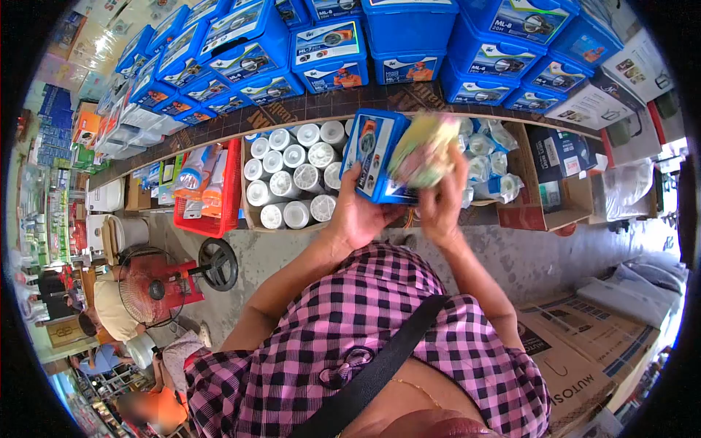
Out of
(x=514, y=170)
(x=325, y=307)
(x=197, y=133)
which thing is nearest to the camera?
(x=325, y=307)

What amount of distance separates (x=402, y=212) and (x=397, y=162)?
0.144 meters

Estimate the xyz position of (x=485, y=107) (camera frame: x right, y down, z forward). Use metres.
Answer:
(0.246, -0.196, 0.330)

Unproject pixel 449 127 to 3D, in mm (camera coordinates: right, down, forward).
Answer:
(114, -101, 234)

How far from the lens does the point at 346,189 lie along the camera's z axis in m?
0.306

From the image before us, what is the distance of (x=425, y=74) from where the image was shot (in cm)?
32.5

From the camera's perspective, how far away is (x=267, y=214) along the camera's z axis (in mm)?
626

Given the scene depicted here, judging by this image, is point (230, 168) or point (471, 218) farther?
point (471, 218)

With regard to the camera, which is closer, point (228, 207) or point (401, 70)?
point (401, 70)

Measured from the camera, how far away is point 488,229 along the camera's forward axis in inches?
50.18

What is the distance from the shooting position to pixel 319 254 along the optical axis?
0.330 m

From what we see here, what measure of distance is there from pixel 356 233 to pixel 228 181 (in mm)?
486

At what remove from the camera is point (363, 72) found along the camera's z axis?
32.1 centimetres

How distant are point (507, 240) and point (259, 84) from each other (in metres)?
1.615

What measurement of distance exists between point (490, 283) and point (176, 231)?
247.5 cm

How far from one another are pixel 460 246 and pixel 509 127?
1.603 ft

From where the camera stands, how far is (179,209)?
660 mm

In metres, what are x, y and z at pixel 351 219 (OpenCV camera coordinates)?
(-0.002, 0.009, 0.318)

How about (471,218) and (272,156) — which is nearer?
(272,156)

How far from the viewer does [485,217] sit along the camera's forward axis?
1252mm

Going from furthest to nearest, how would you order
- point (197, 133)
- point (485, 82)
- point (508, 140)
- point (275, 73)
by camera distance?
point (508, 140) → point (197, 133) → point (275, 73) → point (485, 82)

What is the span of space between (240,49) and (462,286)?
51.2 cm

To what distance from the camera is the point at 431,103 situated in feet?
1.145
